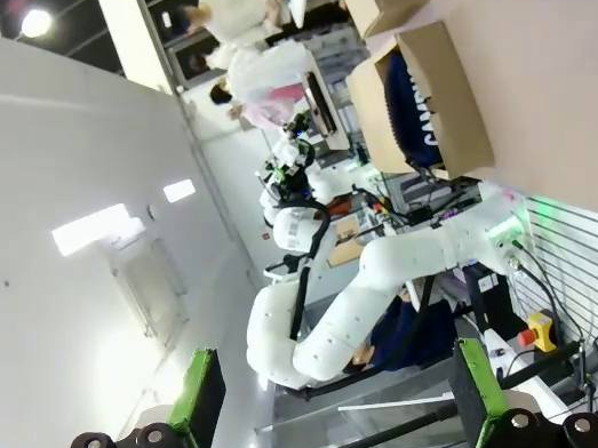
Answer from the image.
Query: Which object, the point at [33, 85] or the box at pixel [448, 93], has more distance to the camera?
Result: The point at [33, 85].
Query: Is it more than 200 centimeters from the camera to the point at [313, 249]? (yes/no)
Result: No.
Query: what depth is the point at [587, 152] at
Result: 36.8 centimeters.
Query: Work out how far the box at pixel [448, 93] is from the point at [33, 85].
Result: 285.4 centimeters.
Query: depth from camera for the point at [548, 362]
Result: 58.0 centimeters.
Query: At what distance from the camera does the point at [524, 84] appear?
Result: 43.8 centimeters.
